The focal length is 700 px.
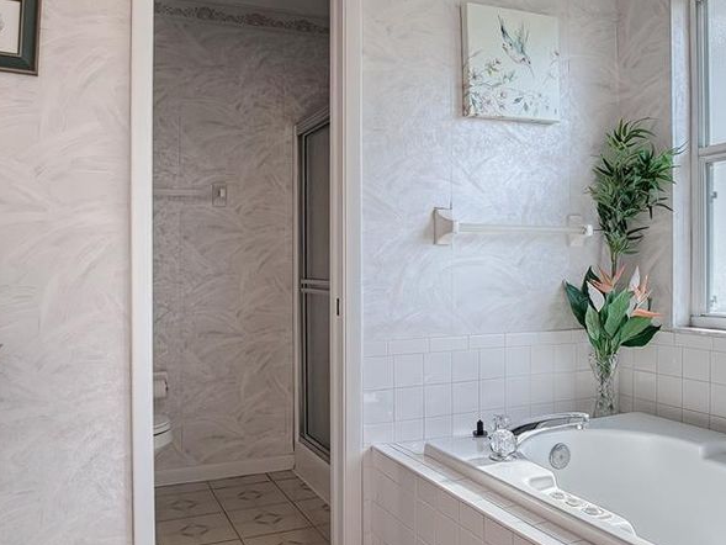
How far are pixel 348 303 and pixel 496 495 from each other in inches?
33.4

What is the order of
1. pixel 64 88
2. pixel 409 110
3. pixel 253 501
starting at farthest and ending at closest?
1. pixel 253 501
2. pixel 409 110
3. pixel 64 88

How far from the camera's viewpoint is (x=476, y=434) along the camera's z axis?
2331mm

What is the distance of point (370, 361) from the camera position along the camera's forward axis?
2.42m

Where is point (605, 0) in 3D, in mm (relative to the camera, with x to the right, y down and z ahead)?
(988, -1101, 2857)

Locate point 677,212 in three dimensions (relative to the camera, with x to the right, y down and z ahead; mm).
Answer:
(1180, -223, 2589)

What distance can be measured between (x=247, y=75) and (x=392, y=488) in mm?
2465

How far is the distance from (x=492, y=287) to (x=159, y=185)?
1.90 meters

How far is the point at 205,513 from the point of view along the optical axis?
3.21 metres

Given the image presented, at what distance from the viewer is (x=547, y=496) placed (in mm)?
1698

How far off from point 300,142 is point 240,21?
69 centimetres

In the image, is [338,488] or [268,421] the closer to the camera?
[338,488]

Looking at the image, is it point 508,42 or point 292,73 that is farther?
point 292,73

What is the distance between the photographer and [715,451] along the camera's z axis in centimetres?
214

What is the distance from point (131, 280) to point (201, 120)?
1828 millimetres

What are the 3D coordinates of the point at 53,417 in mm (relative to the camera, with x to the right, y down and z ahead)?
(-882, 417, 2049)

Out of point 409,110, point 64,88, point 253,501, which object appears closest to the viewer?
point 64,88

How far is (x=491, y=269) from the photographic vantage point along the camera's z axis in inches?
103

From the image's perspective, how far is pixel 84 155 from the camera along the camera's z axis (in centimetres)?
210

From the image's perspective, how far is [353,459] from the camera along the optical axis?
2.40 metres

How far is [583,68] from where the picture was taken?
2799 mm

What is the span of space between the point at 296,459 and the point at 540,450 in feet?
6.32

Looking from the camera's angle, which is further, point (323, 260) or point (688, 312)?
point (323, 260)
